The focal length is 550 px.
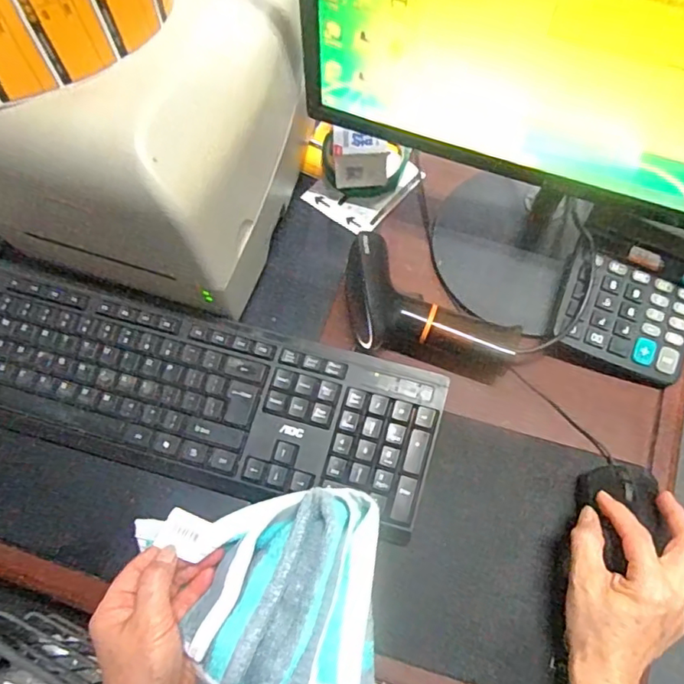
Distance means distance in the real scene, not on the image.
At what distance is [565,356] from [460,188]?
19.5 cm

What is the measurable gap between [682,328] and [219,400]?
392mm

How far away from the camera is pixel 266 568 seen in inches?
13.98

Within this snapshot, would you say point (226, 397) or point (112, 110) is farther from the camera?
point (226, 397)

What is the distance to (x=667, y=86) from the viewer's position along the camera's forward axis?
0.360 m

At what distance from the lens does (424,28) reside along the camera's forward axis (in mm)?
391

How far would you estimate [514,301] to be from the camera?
0.501 metres

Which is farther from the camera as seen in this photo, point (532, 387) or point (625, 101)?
point (532, 387)

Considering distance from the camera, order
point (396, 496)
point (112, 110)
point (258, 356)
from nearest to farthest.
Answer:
point (112, 110) < point (396, 496) < point (258, 356)

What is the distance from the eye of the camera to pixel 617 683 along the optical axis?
0.332 metres

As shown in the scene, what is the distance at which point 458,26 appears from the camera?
38.0cm

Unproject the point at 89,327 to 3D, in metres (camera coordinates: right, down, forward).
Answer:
(-0.213, -0.009, 0.470)

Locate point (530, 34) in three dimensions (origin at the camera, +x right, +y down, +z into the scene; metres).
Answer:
(0.117, -0.187, 0.364)

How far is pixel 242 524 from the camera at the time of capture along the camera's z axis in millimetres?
383

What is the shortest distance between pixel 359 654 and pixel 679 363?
1.152 feet

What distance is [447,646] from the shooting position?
385mm

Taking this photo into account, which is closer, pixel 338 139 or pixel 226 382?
pixel 226 382

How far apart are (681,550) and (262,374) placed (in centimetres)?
33.0

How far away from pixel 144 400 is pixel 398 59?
32.0 centimetres

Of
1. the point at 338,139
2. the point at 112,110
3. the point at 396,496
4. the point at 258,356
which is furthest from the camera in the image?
the point at 338,139

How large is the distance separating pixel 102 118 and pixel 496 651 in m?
0.451

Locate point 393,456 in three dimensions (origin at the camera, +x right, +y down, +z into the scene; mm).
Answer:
(40, 91, 420)

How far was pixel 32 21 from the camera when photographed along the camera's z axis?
0.335 meters
